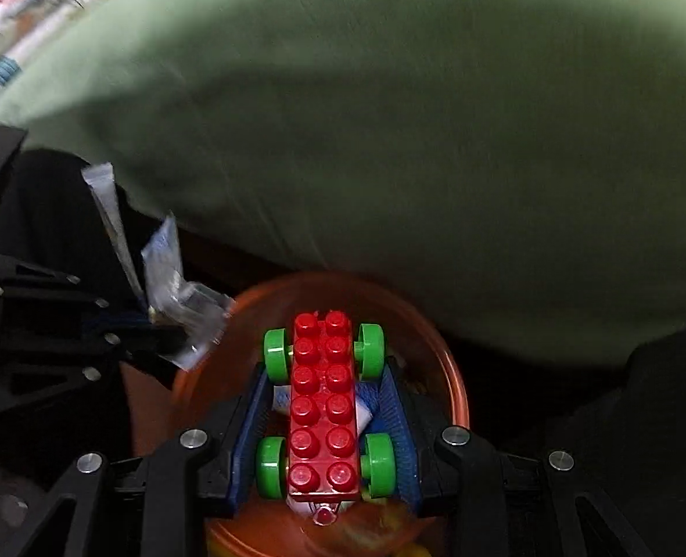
### Which is closer: the spot at pixel x=450, y=463, the spot at pixel x=504, y=190?
spot at pixel x=450, y=463

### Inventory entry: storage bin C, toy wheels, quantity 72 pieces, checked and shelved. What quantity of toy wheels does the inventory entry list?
72 pieces

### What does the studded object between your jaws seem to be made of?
Plastic

### What depth would a depth sensor at the camera report for the red toy car at x=325, y=403? (Unit: inches) Leave out the unit.
4.0

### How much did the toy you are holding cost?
I can't tell from the photo.

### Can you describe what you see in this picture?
My gripper is holding a red toy car with green wheels over a round orange-brown container, with a crinkled clear wrapper to the left and a large green surface behind.

### Depth of the spot at pixel x=367, y=128 from the viewer? (Unit: inches) Leave out the unit.
4.4

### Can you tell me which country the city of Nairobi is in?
Nairobi is in Kenya.

